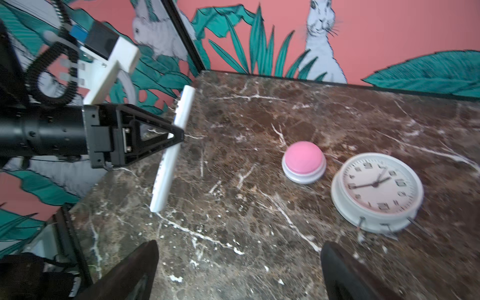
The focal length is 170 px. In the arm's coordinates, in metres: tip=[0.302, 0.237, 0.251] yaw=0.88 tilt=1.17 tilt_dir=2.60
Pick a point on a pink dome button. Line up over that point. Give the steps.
Pink dome button: pixel (304, 160)
Spot straight below the gripper: (284, 282)
Error right in the picture ≈ 0.074 m
Error up in the picture ≈ 0.179 m
Picture right, in the arm's axes = (cos(yaw), sin(yaw)) = (cos(0.88), sin(0.88)) = (0.637, 0.771)
Picture up, in the arm's axes = (-sin(yaw), cos(yaw)) = (-0.771, 0.637)
Move = error right × picture right + error up × picture up = 0.074 × (0.637, 0.771) + 0.179 × (-0.771, 0.637) = (-0.091, 0.171) m
New position = tip + move = (0.302, 0.237) + (-0.091, 0.171) = (0.211, 0.408) m
Length of the move = √((-0.091)² + 0.171²) = 0.194 m
Lined up before moving (within 0.02 m)? 0.194 ≥ 0.02, so no
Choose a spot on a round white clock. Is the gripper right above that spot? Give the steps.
Round white clock: pixel (376, 189)
Spot straight below the gripper: (284, 282)
Error right in the picture ≈ 0.162 m
Error up in the picture ≈ 0.102 m
Picture right, in the arm's axes = (cos(yaw), sin(yaw)) = (cos(0.88), sin(0.88)) = (0.637, 0.771)
Picture up, in the arm's axes = (-sin(yaw), cos(yaw)) = (-0.771, 0.637)
Move = error right × picture right + error up × picture up = 0.162 × (0.637, 0.771) + 0.102 × (-0.771, 0.637) = (0.025, 0.190) m
New position = tip + move = (0.302, 0.237) + (0.025, 0.190) = (0.327, 0.427) m
Length of the move = √(0.025² + 0.190²) = 0.192 m
Lined up (within 0.02 m)? 0.192 ≥ 0.02, so no
